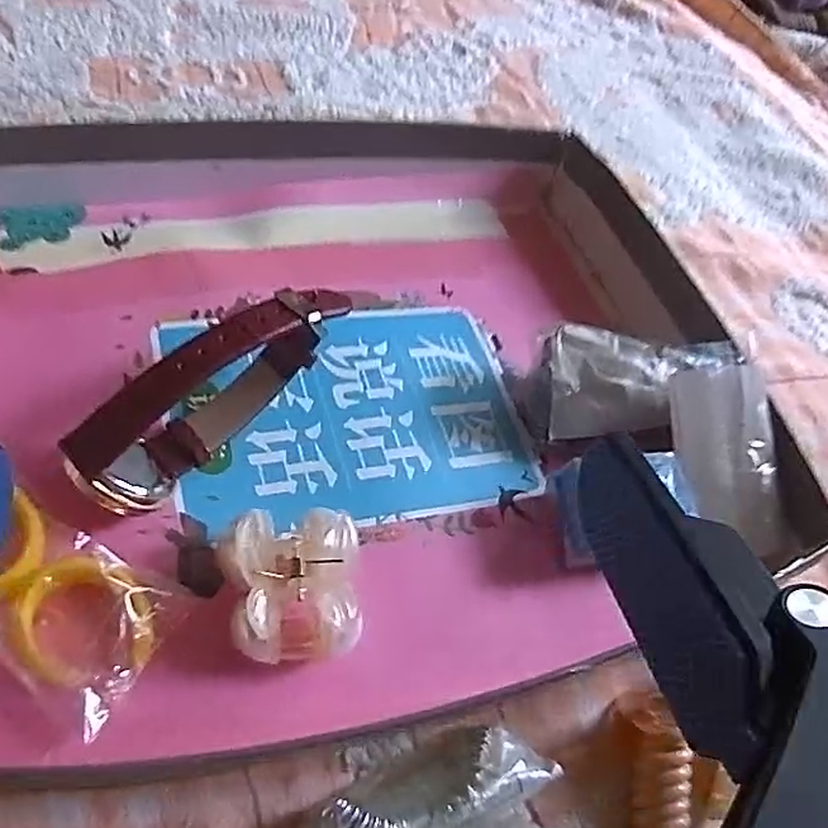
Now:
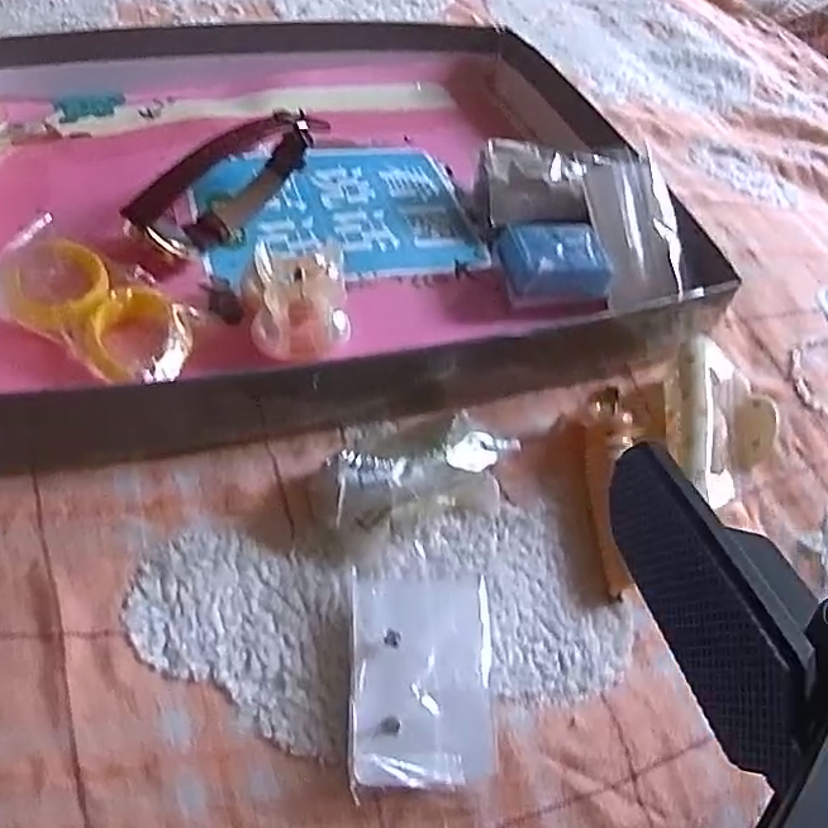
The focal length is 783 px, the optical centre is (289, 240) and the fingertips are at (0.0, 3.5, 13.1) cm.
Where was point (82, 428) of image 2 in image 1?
[9, 774]
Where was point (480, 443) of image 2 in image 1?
[515, 782]
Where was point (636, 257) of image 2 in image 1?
[724, 497]
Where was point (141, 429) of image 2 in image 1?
[82, 775]
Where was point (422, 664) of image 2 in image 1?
out of view
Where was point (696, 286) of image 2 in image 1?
[790, 537]
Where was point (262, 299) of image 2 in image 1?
[247, 585]
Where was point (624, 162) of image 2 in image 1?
[721, 362]
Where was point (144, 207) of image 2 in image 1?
[94, 442]
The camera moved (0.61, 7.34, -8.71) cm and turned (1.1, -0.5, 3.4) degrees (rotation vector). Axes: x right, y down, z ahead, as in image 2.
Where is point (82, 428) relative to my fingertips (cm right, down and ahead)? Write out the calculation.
In image 1: (9, 774)
Lens distortion: too large to triangulate
Estimated depth ≈ 22.2 cm
Right of the camera ≈ -6.1 cm
Down from the camera ≈ 5.6 cm
From the fingertips = (right, down, depth) − fingertips = (-6.1, 5.6, 22.2) − (0.0, 3.5, 13.1) = (-6.1, 2.1, 9.1) cm
Between the fingers? no
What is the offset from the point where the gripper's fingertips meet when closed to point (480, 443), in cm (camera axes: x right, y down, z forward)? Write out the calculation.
In image 1: (515, 782)
Lens distortion: too large to triangulate
Estimated depth ≈ 24.4 cm
Right of the camera ≈ 6.2 cm
Down from the camera ≈ 6.6 cm
From the fingertips = (right, down, depth) − fingertips = (6.2, 6.6, 24.4) − (0.0, 3.5, 13.1) = (6.2, 3.1, 11.3) cm
Between the fingers? no
